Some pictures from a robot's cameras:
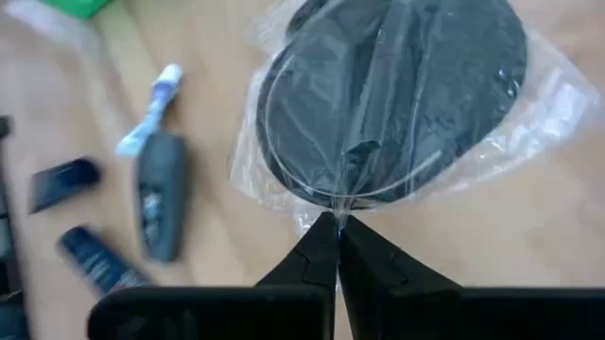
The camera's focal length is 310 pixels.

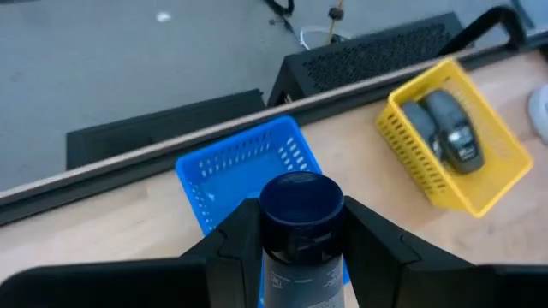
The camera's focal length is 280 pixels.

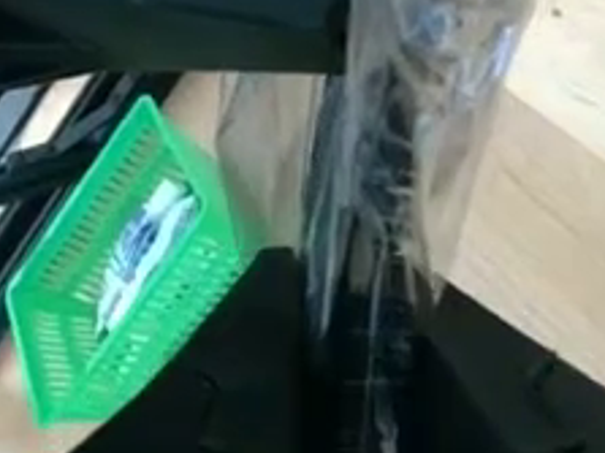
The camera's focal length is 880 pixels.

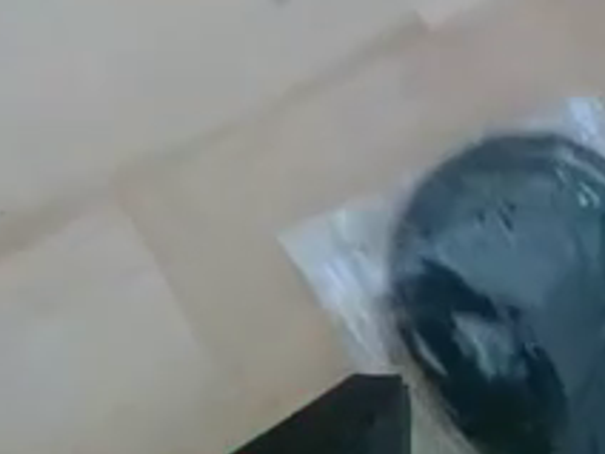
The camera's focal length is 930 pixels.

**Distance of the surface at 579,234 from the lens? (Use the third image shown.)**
about 0.330 m

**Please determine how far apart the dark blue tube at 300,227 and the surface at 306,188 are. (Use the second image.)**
about 0.017 m

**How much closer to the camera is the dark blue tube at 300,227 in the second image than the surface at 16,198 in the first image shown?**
0.266 m

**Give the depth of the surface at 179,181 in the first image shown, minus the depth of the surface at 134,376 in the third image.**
-0.205 m

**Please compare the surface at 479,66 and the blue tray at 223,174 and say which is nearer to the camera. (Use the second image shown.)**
the blue tray at 223,174

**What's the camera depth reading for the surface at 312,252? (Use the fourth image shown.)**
about 0.248 m

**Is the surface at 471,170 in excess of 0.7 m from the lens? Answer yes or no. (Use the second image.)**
no

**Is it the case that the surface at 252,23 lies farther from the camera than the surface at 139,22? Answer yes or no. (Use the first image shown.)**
no

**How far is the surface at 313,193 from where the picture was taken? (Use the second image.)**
about 0.092 m

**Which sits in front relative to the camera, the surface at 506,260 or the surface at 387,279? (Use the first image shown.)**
the surface at 387,279

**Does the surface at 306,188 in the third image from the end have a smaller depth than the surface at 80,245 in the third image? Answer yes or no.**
yes

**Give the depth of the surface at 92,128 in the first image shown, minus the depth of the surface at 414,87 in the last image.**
0.083 m

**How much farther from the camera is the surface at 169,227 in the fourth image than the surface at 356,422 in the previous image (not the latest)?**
0.166 m

